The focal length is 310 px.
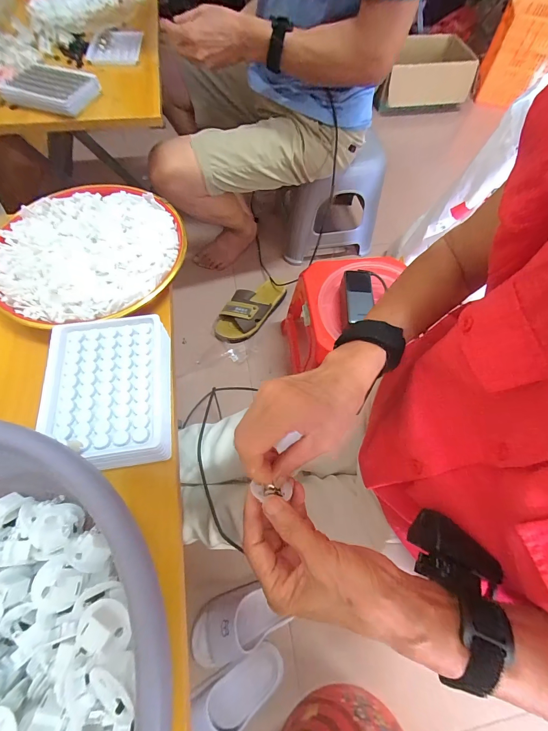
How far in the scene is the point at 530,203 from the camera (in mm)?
194

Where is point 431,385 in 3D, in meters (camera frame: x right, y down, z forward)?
(0.144, 0.018, 0.283)

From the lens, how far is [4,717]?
0.562ft

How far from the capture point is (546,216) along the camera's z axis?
196 mm

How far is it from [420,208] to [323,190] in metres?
0.973

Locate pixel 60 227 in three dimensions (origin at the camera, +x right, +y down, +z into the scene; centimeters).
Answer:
(-24.8, -16.0, 36.0)

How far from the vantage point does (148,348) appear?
11.60 inches

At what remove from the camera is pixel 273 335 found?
929 millimetres

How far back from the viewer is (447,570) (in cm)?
23.0

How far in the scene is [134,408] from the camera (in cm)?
26.7

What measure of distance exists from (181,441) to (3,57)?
73.0 centimetres

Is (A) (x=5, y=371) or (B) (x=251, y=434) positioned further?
(A) (x=5, y=371)

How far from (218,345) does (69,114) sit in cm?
55.8

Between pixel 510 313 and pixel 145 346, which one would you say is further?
pixel 145 346

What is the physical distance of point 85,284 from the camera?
0.332m

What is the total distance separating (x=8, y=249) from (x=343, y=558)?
0.450m

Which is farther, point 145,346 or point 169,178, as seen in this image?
point 169,178

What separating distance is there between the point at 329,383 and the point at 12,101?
27.03 inches

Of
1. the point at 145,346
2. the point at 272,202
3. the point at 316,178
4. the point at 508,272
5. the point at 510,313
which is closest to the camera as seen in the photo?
the point at 510,313

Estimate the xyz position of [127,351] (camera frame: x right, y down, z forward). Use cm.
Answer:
(-13.7, -1.3, 29.1)

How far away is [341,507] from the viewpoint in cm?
37.7

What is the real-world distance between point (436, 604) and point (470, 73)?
7.155ft

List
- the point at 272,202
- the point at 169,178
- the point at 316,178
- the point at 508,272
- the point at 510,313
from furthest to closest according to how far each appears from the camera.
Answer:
1. the point at 272,202
2. the point at 316,178
3. the point at 169,178
4. the point at 508,272
5. the point at 510,313
